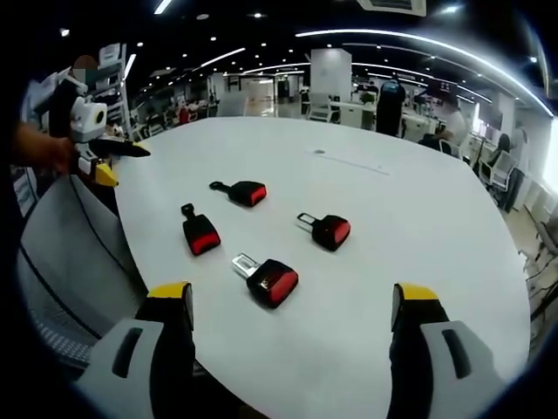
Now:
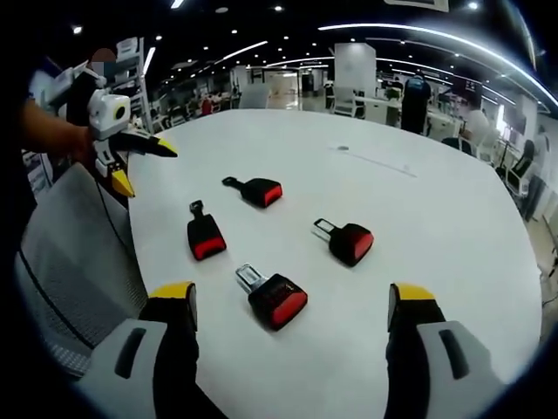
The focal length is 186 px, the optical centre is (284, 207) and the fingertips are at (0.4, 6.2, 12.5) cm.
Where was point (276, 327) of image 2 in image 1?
[274, 305]
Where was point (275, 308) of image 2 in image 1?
[271, 289]
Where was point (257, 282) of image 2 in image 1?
[253, 267]
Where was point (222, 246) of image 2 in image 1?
[217, 241]
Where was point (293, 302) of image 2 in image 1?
[286, 282]
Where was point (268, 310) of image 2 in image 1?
[265, 291]
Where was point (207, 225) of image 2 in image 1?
[200, 224]
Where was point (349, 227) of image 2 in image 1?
[328, 218]
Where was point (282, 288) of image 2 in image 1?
[276, 270]
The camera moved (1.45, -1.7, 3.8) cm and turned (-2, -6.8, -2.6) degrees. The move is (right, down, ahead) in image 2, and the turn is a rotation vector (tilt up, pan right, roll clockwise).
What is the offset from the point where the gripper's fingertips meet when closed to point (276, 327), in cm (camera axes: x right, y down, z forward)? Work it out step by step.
In image 1: (274, 305)
Lens distortion: too large to triangulate
Depth ≈ 16.6 cm
Right of the camera ≈ -0.8 cm
Down from the camera ≈ 12.8 cm
From the fingertips = (right, down, depth) - fingertips = (-0.8, 12.8, 16.6) - (0.4, 6.2, 12.5) = (-1.2, 6.6, 4.1) cm
Is that point where the fingertips would close? no
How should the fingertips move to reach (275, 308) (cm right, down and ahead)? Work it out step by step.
In image 1: (271, 289)
Lens distortion: too large to triangulate
Depth ≈ 16.4 cm
Right of the camera ≈ -0.9 cm
Down from the camera ≈ 10.1 cm
From the fingertips = (right, down, depth) - fingertips = (-0.9, 10.1, 16.4) - (0.4, 6.2, 12.5) = (-1.3, 3.9, 3.9) cm
Is that point where the fingertips would close? no
